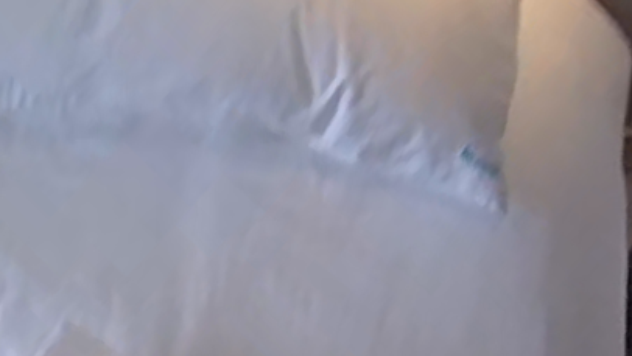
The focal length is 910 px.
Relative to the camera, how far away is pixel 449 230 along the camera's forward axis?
95.5 centimetres

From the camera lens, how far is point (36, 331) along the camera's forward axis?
0.938 m

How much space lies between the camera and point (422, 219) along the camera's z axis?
37.78 inches

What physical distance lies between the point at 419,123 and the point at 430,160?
40 millimetres

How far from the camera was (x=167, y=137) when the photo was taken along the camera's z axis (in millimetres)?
1019

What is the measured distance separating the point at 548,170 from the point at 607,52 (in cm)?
25.1

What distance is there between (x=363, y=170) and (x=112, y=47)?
302 millimetres

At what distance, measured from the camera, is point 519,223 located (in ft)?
3.156

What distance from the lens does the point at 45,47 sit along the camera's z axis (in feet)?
3.199

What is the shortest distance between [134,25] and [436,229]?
0.383 meters

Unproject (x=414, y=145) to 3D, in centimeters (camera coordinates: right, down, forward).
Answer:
(9.9, -3.4, 96.1)

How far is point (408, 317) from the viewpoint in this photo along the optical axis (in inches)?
37.30

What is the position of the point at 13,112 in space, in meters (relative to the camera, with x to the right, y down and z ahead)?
(-0.339, -0.073, 0.991)

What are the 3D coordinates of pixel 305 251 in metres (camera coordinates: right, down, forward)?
(-0.012, 0.076, 0.964)

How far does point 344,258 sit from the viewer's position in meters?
0.961

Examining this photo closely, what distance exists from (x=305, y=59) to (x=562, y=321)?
366mm

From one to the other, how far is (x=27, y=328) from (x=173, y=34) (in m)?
0.349

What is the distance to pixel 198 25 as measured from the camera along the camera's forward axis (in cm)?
95.8
